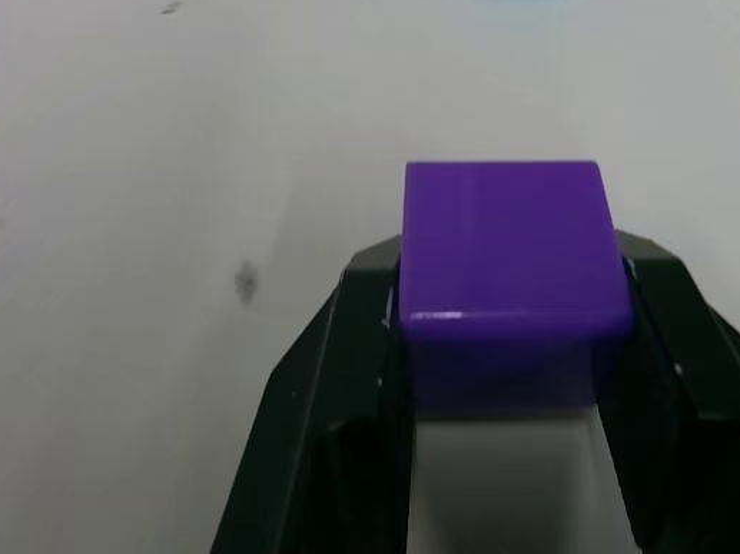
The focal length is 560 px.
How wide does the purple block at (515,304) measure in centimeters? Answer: Best guess: 2.8 cm.
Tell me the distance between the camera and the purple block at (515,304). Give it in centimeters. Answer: The purple block at (515,304) sits about 6.7 cm away.
